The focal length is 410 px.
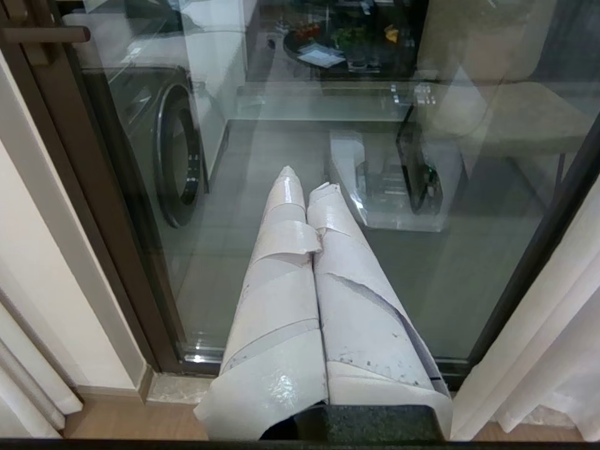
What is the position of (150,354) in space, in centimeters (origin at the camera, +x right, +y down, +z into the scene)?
(-46.4, 40.4, 123.2)

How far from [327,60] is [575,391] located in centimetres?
102.2

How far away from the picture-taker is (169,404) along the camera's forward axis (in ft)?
4.093

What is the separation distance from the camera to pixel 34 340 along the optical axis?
3.307 feet

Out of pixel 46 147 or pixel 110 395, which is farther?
pixel 110 395

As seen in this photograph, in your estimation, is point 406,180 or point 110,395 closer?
point 406,180

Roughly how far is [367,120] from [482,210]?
0.312 meters

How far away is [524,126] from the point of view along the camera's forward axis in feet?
2.317

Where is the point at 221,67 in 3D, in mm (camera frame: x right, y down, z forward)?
(-127, -253, 652)

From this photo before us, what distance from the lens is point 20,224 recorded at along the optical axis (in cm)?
72.3

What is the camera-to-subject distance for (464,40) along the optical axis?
2.029ft

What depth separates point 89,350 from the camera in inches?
41.52

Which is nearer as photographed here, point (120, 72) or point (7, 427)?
point (120, 72)

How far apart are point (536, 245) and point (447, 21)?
19.95 inches

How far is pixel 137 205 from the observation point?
85.7 centimetres

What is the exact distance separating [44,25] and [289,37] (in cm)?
35.3

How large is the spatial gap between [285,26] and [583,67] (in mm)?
443

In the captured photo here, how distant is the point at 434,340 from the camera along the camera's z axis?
116.3 centimetres

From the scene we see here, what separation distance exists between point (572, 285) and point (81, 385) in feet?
4.211

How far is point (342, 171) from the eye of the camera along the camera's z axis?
0.785m

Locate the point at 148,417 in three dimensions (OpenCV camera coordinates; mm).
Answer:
(-470, 599, 1221)
